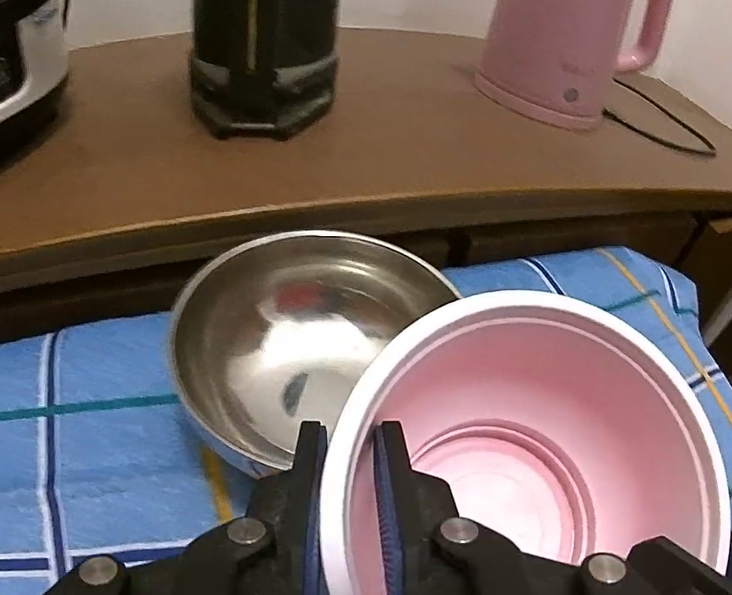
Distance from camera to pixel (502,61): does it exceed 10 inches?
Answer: yes
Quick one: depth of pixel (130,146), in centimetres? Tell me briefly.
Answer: Relative to the camera, pixel (130,146) sits at a depth of 29.3 centimetres.
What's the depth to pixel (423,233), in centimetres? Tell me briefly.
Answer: The camera sees pixel (423,233) at a depth of 32.1 centimetres.
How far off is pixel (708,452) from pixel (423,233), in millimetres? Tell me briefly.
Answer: The actual distance between pixel (423,233) and pixel (708,452) is close to 237 millimetres.
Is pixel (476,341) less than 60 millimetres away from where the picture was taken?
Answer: no
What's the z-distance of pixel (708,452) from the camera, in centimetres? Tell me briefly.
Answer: The z-distance from the camera to pixel (708,452) is 11.0 centimetres.
